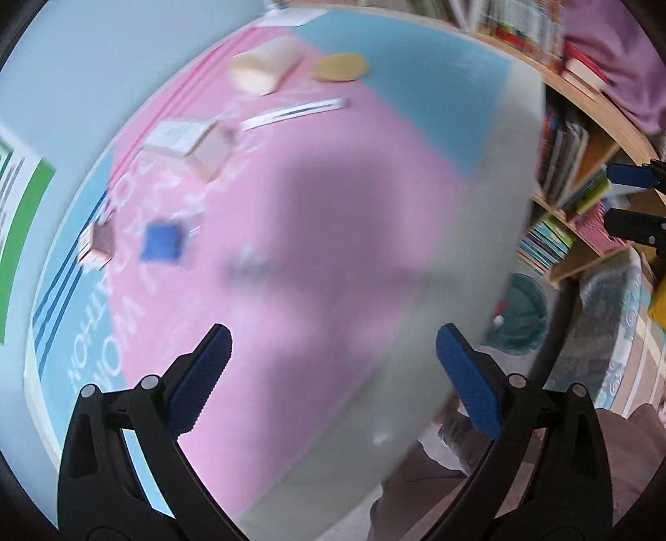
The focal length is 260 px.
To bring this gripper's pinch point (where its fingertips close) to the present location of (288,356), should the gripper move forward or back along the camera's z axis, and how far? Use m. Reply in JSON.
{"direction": "forward", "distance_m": 0.056}

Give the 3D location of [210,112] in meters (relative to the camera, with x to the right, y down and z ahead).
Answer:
(-0.173, -0.208, 0.287)

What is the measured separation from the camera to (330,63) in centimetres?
27.5

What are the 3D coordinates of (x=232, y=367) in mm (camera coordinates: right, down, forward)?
(-84, 89, 188)

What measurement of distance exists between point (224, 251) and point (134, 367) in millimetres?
173

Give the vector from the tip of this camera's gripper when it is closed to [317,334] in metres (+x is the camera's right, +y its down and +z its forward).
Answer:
(-0.012, 0.021, 0.058)

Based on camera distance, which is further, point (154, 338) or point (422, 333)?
point (154, 338)

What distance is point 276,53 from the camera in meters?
0.240

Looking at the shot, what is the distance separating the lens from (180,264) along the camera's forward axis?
0.222 m

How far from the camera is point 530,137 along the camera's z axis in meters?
0.218

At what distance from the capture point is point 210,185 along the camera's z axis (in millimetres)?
245

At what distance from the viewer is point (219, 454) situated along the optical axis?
165 millimetres

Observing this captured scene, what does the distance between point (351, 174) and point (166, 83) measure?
50.5 cm

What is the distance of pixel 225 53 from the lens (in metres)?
0.354

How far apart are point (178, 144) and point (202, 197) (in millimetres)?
66

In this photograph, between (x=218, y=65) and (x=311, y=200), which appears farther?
(x=218, y=65)

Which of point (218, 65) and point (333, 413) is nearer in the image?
point (333, 413)

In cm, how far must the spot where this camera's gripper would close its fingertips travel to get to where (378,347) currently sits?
6.7

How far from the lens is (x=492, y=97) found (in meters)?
0.239

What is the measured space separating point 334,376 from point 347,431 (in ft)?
0.154

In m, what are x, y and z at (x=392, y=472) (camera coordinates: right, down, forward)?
(0.047, 0.170, 0.148)

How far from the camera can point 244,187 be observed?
236 millimetres

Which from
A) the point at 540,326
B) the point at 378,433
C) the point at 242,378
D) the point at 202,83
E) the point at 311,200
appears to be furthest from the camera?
the point at 540,326

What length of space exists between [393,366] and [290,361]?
78mm

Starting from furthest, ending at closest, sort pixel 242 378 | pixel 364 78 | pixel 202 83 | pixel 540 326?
pixel 540 326, pixel 202 83, pixel 364 78, pixel 242 378

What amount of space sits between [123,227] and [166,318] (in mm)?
159

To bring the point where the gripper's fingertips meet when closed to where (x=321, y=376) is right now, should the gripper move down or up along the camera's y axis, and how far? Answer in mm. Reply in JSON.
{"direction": "down", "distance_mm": 52}
